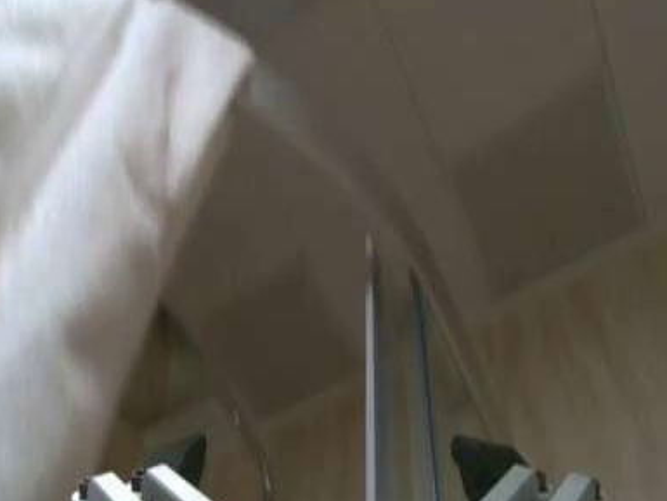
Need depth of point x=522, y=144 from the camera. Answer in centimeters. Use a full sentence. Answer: From the viewpoint of this photo, point x=522, y=144 is 103.2 centimeters away.
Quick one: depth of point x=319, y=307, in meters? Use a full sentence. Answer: Point x=319, y=307 is at a depth of 1.186 meters.
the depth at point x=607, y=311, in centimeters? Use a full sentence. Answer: Measured from the camera, point x=607, y=311 is 99.6 centimeters away.
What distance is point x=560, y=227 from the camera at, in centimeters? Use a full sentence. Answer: The depth of point x=560, y=227 is 109.3 centimeters.
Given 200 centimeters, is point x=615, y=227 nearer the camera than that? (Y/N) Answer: Y.
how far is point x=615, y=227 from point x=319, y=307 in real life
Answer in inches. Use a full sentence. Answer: Taking depth into account, point x=319, y=307 and point x=615, y=227 are 22.9 inches apart.
